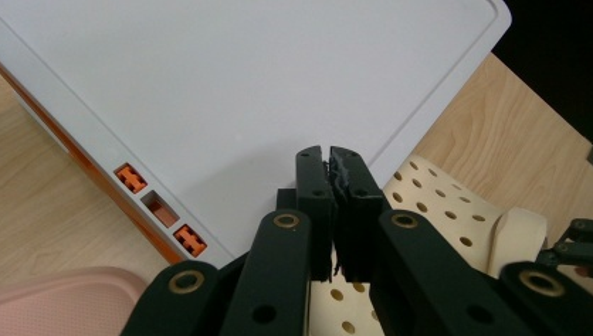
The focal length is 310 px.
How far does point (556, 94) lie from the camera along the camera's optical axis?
53.6 centimetres

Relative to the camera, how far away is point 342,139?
125mm

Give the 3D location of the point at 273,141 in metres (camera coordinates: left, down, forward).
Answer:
(0.009, -0.010, 0.115)

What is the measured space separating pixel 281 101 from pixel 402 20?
9.2 centimetres

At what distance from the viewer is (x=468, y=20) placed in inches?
7.20

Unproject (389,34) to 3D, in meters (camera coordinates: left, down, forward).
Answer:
(-0.048, -0.068, 0.158)

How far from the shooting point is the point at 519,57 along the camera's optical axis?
567mm

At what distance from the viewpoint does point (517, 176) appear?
0.390 m

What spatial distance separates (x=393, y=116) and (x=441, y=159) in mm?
263

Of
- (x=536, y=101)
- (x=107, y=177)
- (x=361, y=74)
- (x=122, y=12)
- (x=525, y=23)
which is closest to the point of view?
(x=107, y=177)

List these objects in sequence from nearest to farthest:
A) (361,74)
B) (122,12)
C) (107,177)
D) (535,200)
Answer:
1. (107,177)
2. (122,12)
3. (361,74)
4. (535,200)

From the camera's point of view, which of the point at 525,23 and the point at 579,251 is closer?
the point at 579,251

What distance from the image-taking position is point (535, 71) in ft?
1.816

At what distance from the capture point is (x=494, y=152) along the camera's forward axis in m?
0.395

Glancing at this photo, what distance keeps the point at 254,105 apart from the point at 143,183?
4.9 cm

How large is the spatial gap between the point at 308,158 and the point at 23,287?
8.31 inches

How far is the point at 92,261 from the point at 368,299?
0.202 m

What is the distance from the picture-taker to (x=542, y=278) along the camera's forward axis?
5.6cm

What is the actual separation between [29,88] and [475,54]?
0.199 meters

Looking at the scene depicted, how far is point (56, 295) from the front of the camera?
0.189 metres

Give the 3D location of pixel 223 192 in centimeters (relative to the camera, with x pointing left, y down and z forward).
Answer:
(2.4, 0.8, 10.2)

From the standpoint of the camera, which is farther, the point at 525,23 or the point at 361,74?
the point at 525,23

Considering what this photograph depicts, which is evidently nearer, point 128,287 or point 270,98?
point 270,98
